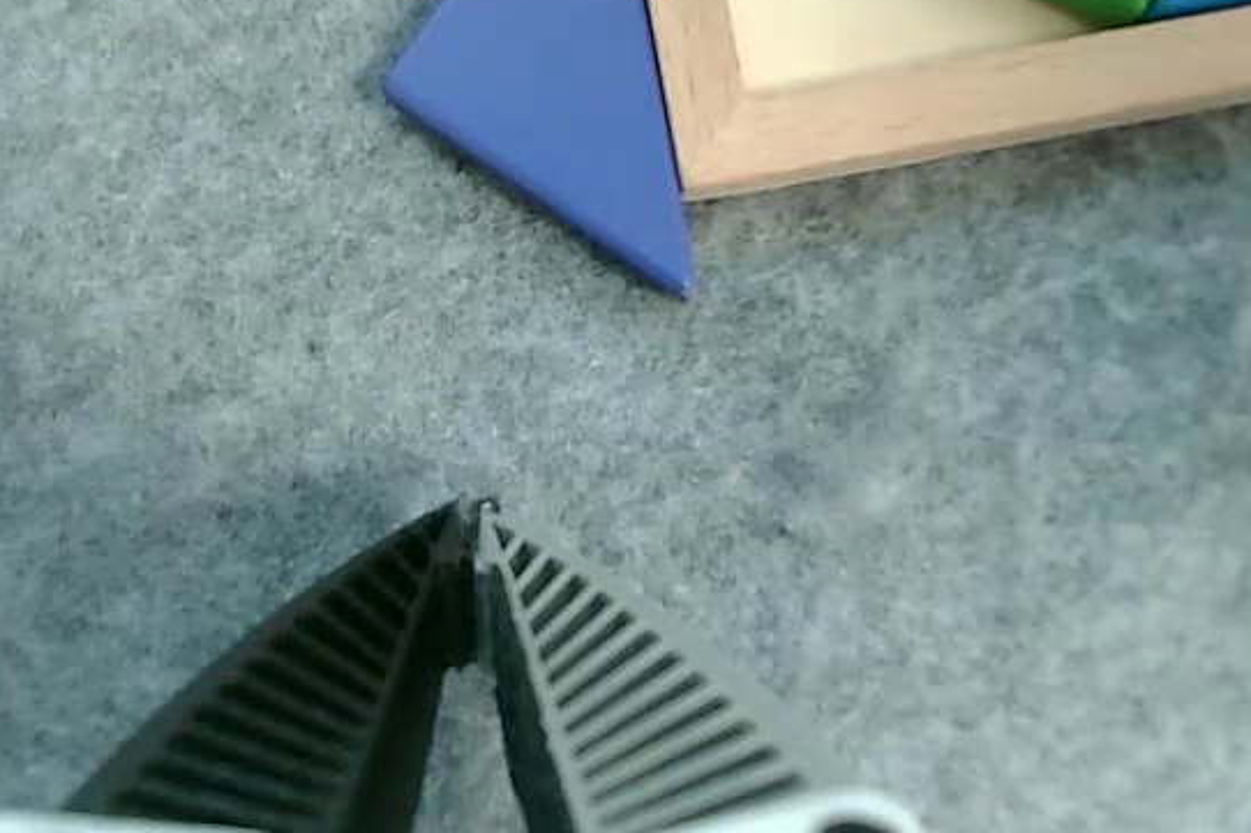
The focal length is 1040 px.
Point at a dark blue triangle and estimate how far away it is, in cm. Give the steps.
Position in the image: (557, 61)
Endpoints: (391, 101), (654, 52)
Span in pixels = √((654 - 391)² + (101 - 52)²) = 268 px
Actual span ≈ 3.3 cm
Distance from the camera = focal length × actual span / span in pixels = 1040 × 3.3 / 268 = 12.8 cm
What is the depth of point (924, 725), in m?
0.125
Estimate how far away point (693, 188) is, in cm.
12.6
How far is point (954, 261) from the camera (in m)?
0.131
